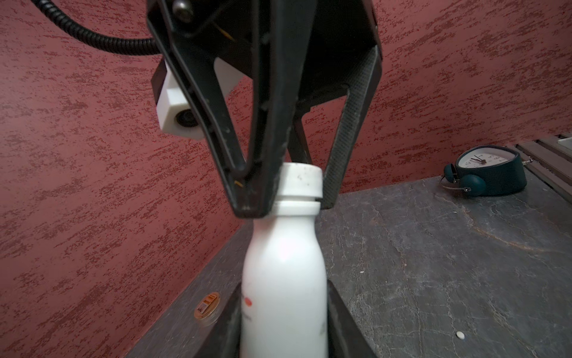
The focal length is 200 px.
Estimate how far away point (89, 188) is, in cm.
42.1
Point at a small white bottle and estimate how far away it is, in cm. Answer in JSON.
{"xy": [283, 279], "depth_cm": 6.7}
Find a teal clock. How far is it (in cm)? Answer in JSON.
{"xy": [486, 170], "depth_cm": 33.5}
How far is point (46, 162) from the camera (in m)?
0.38
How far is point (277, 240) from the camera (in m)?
0.07
